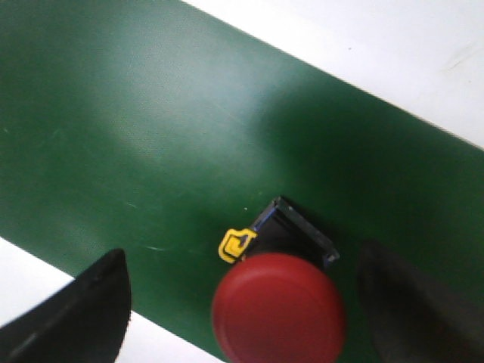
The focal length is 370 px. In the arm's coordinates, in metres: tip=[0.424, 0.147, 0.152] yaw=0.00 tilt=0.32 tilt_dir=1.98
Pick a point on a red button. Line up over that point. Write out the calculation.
Red button: at (277, 311)
Where the gripper would land: (249, 274)
Offset right in the picture ≈ 0.009 m
Offset up in the picture ≈ -0.007 m
Picture right, in the arm's axes = (cos(yaw), sin(yaw)) = (cos(0.00), sin(0.00)) = (1.000, 0.000)
Picture up, in the arm's axes = (-sin(yaw), cos(yaw)) = (0.000, 1.000)
Move = offset right · picture right + offset up · picture up = 0.009 · (1.000, 0.000) + (-0.007) · (0.000, 1.000) = (0.009, -0.007) m
Target = tip + move = (0.424, 0.147) + (0.009, -0.007) = (0.433, 0.140) m
Length of the move = √(0.009² + (-0.007)²) = 0.011 m
Already lined up (within 0.02 m)? 0.011 < 0.02, so yes
